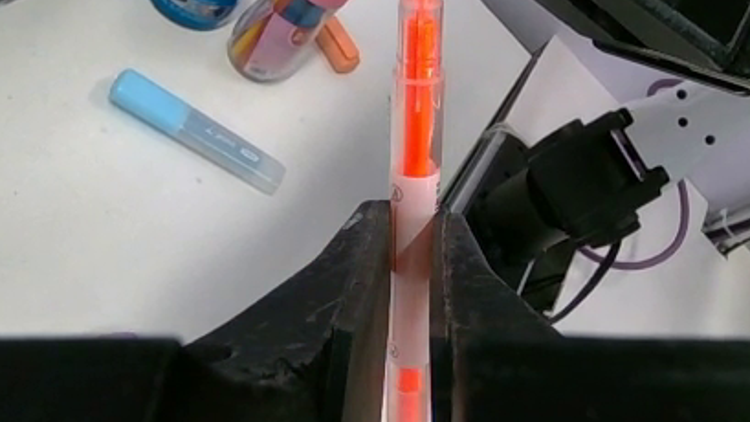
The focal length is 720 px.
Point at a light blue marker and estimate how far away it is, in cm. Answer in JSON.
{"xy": [143, 99], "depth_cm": 43.0}
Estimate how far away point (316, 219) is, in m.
0.49
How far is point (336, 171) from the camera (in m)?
0.52
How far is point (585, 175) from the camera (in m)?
0.49
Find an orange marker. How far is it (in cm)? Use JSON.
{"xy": [417, 109], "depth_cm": 13.3}
